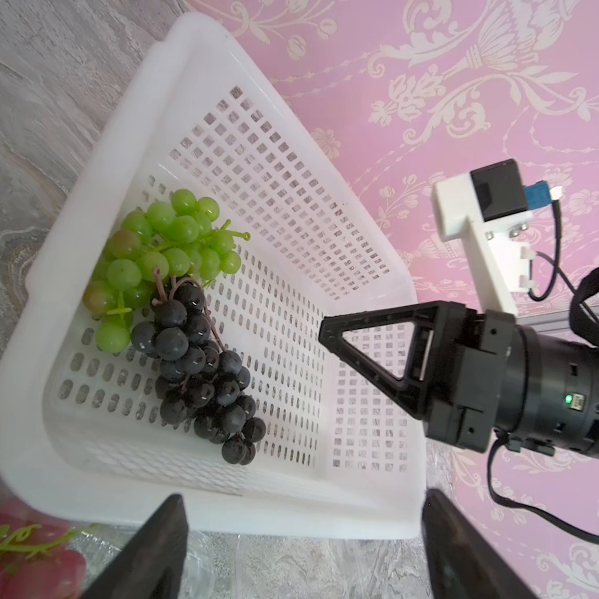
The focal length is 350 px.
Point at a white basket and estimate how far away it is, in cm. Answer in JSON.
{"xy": [204, 129], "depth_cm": 26.3}
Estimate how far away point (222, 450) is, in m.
0.28
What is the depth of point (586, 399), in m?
0.17
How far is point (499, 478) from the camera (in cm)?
73.0
